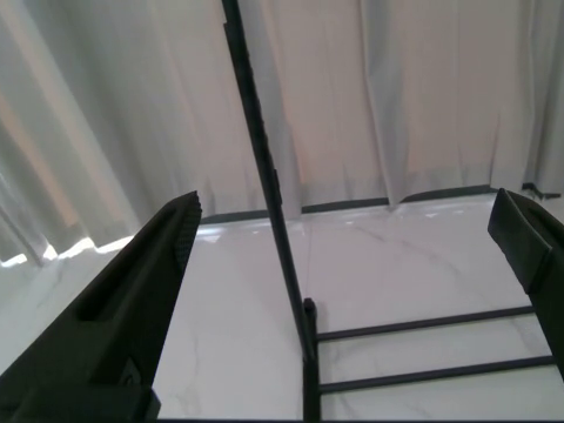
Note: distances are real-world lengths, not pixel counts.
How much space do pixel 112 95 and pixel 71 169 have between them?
0.31 m

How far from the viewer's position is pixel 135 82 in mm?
1288

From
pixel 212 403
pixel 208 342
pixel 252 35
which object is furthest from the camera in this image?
pixel 252 35

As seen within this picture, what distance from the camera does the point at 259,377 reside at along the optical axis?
2.984 feet

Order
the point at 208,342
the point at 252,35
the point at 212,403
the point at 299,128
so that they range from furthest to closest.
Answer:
the point at 299,128 → the point at 252,35 → the point at 208,342 → the point at 212,403

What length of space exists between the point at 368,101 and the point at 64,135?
1019 mm

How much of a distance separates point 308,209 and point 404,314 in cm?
60.6

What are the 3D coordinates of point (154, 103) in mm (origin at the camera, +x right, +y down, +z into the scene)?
(-424, -362, 1325)

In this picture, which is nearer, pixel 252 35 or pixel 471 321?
pixel 471 321

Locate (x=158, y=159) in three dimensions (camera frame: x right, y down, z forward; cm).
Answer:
(-44.2, -18.9, 142.4)

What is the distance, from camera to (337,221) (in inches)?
55.07

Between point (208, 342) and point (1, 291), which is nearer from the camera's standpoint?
point (208, 342)

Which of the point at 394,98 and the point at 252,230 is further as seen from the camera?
the point at 252,230

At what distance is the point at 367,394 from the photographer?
0.81 meters

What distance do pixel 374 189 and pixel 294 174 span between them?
1.004 feet

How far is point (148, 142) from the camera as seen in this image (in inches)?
54.76

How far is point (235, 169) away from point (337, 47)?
552 mm

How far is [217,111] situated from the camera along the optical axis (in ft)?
4.30

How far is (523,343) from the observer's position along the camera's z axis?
0.83 meters

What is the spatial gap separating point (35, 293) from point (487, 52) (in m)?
1.69

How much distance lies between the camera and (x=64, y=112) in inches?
48.87

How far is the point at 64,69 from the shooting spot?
117.3 centimetres

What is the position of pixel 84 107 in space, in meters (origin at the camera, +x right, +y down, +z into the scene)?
(-0.607, -0.322, 1.232)
